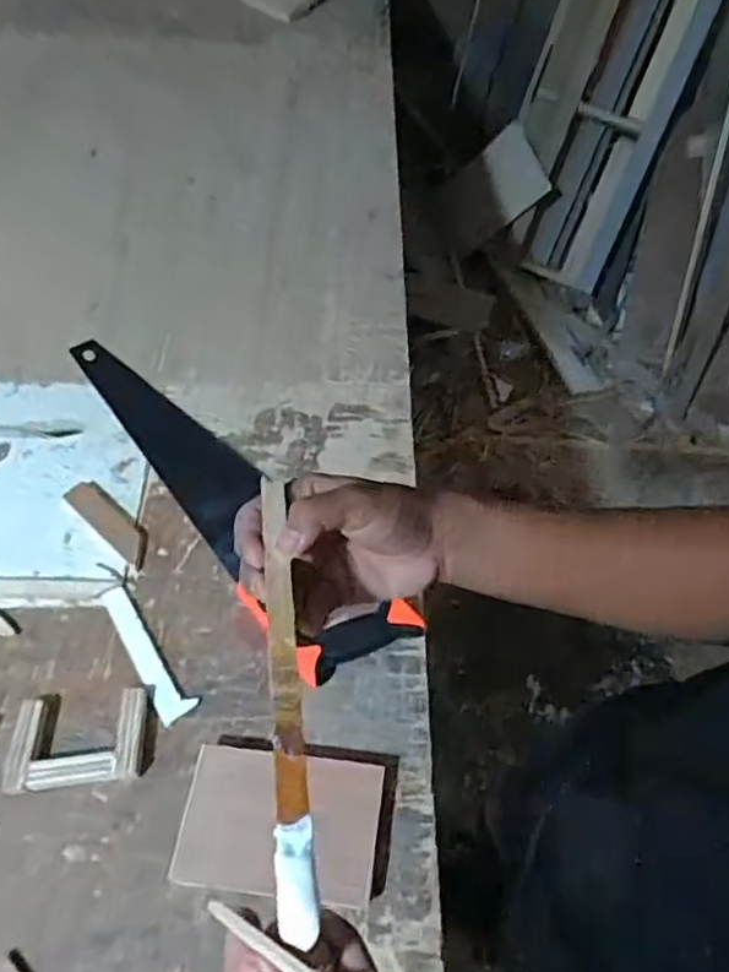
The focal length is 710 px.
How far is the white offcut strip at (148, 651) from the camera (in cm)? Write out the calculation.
Edges: (104, 594), (184, 716)
Physical span ≈ 13.3 cm
Span in pixels = √((184 - 104)² + (716 - 594)²) = 146 px
Depth = focal length × physical span / span in pixels = 710 × 13.3 / 146 = 64.7 cm
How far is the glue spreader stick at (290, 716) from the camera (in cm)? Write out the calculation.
Edges: (267, 479), (302, 952)
Physical span ≈ 23.2 cm
Span in pixels = √((302 - 267)² + (952 - 479)²) = 474 px
Depth = focal length × physical span / span in pixels = 710 × 23.2 / 474 = 34.8 cm
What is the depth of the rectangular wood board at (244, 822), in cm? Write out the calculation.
Edges: (182, 815), (377, 840)
Physical span ≈ 15.6 cm
Span in pixels = √((377 - 182)² + (840 - 815)²) = 197 px
Depth = focal length × physical span / span in pixels = 710 × 15.6 / 197 = 56.2 cm
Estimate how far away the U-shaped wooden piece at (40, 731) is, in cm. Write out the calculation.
Edges: (8, 747), (146, 735)
Physical span ≈ 11.5 cm
Span in pixels = √((146 - 8)² + (747 - 735)²) = 139 px
Depth = focal length × physical span / span in pixels = 710 × 11.5 / 139 = 58.7 cm
